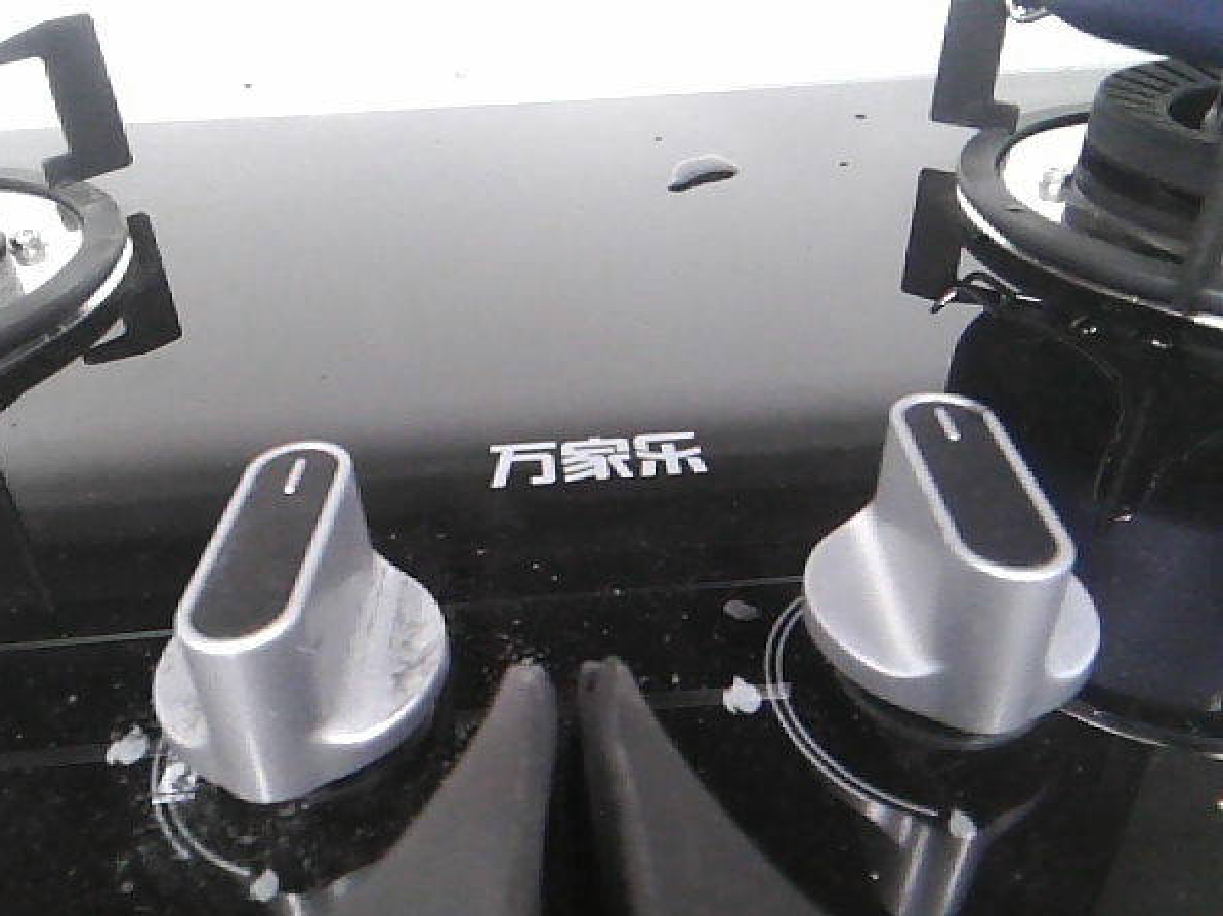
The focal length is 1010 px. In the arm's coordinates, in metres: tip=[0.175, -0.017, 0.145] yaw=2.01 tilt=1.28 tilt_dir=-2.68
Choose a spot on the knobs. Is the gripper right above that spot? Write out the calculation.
Knobs: at (304, 617)
Going straight down, the gripper lands at: (572, 910)
Gap right in the image: about -0.032 m
Gap up in the image: about 0.016 m
Image right, in the arm's axes = (cos(yaw), sin(yaw)) = (cos(2.01), sin(2.01)) = (-0.425, 0.905)
Image up, in the arm's axes = (-sin(yaw), cos(yaw)) = (-0.905, -0.425)
Move = gap right * image right + gap up * image up = -0.032 * (-0.425, 0.905) + 0.016 * (-0.905, -0.425) = (-0.001, -0.036) m
New position = tip + move = (0.175, -0.017) + (-0.001, -0.036) = (0.174, -0.053) m
Length of the move = sqrt((-0.001)^2 + (-0.036)^2) = 0.036 m
Lined up (within 0.02 m)? 0.036 >= 0.02, so no
